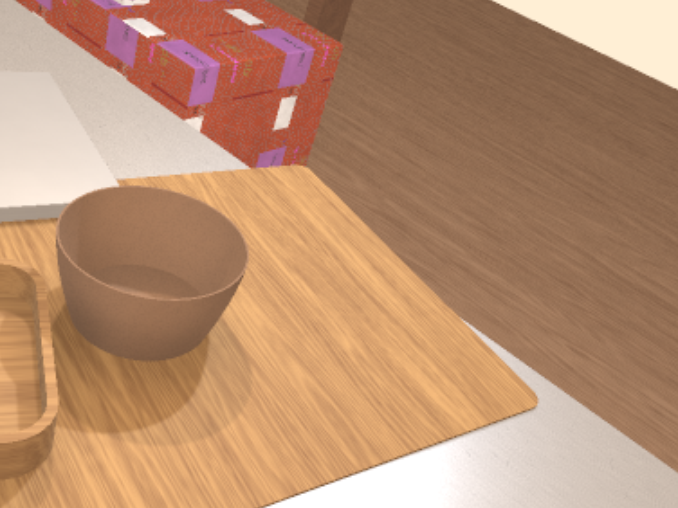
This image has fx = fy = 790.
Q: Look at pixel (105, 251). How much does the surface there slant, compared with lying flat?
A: 74 degrees
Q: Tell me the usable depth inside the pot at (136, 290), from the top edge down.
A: 6 cm
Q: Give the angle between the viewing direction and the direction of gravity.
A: 58 degrees
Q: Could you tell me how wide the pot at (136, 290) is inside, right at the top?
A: 12 cm
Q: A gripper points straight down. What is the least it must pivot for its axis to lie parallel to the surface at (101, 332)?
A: 16 degrees
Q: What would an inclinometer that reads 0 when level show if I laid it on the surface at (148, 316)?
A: 81 degrees
